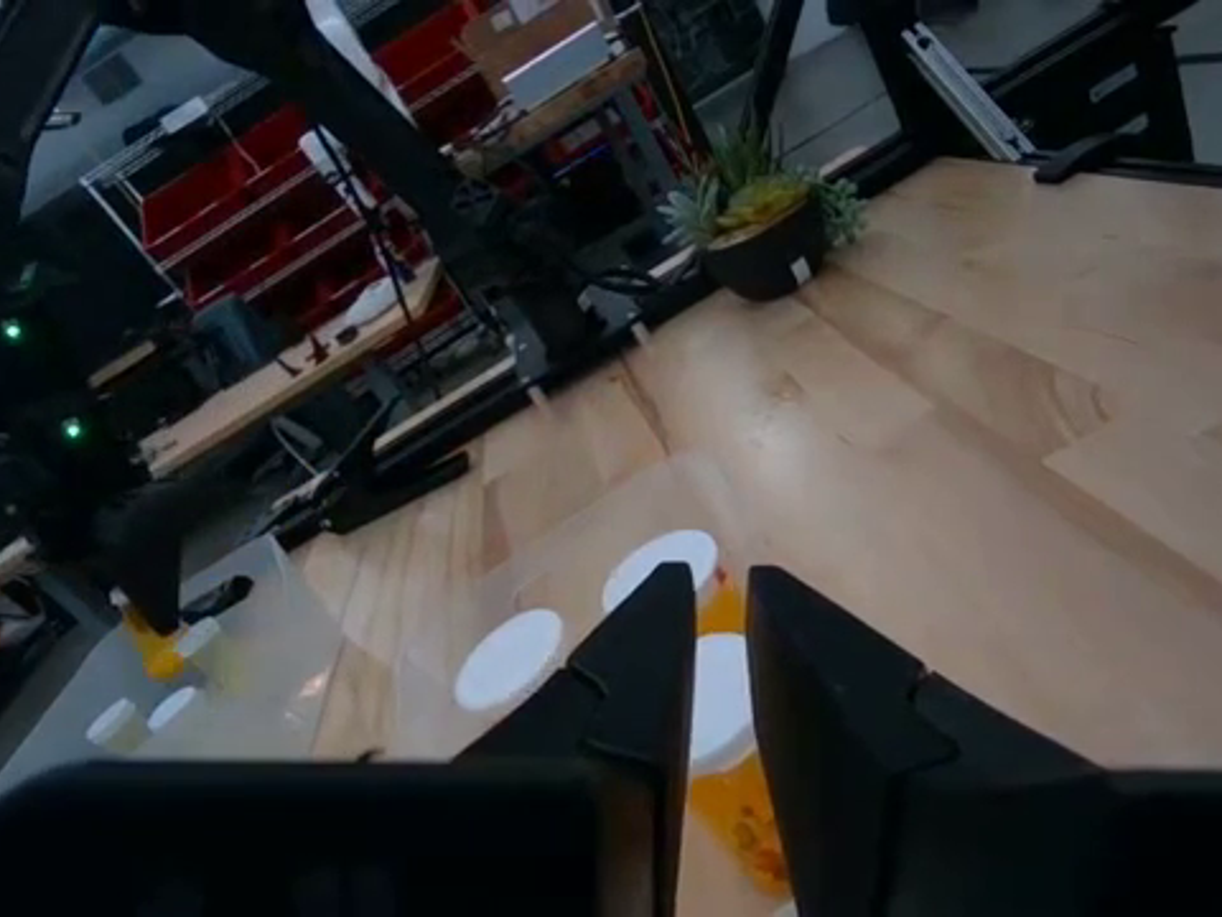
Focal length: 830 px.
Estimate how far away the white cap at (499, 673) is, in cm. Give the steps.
Real size ≈ 4.4 cm
Edge pixels: (464, 709), (556, 617)
Apparent size = sqrt((556 - 464)^2 + (709 - 617)^2) = 130 px
Distance = focal length * real size / apparent size = 830 * 4.4 / 130 = 28.1 cm
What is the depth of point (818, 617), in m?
0.087
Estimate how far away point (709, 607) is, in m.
0.265
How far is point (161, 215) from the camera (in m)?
3.526
